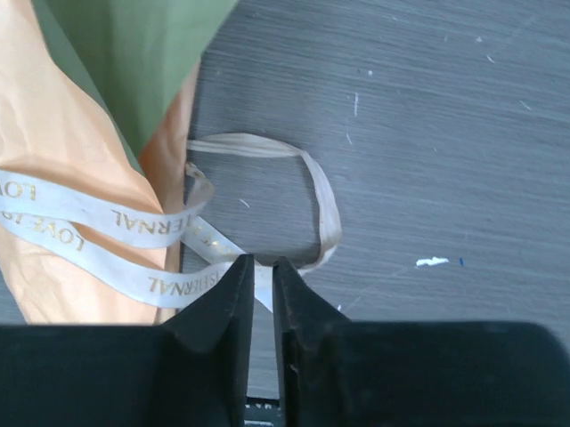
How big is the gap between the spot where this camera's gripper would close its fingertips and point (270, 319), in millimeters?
193

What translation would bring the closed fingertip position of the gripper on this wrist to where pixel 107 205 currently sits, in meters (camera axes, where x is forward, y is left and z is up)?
(0.063, 0.091, 0.024)

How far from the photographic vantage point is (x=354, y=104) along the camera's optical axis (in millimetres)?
296

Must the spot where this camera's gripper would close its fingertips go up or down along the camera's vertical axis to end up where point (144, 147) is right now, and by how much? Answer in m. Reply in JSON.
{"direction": "up", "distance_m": 0.061}

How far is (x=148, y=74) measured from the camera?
231 mm

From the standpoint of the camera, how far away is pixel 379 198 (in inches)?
12.44

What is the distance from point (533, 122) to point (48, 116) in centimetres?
34.9

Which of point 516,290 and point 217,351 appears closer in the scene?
point 217,351

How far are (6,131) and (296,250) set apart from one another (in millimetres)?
211

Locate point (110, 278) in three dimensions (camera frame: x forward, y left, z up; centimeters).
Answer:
(23.1, 10.7, -4.0)

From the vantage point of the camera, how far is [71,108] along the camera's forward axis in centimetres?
19.9

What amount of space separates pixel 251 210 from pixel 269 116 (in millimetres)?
74

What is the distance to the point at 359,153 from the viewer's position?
12.01 inches

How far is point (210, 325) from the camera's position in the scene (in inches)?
3.17

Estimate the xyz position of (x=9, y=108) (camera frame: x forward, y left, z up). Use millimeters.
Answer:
(200, 149, 56)

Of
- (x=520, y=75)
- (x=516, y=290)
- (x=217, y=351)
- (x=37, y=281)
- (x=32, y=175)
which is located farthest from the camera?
(x=516, y=290)

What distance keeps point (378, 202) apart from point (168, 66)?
187mm

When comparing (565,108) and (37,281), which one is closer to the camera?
(37,281)

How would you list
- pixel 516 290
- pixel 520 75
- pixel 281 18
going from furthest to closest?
pixel 516 290 → pixel 520 75 → pixel 281 18

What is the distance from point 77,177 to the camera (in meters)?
0.212

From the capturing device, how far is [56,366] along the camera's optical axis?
0.102 feet

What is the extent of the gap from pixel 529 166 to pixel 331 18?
204mm

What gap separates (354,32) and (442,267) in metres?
0.205

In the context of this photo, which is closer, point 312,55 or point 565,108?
point 312,55

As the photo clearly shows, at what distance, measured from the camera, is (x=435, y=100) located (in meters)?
0.304

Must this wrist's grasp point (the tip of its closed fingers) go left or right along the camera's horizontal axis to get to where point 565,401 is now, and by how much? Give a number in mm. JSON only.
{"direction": "right", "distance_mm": 32}

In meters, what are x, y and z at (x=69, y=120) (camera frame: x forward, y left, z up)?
(0.202, 0.116, 0.050)
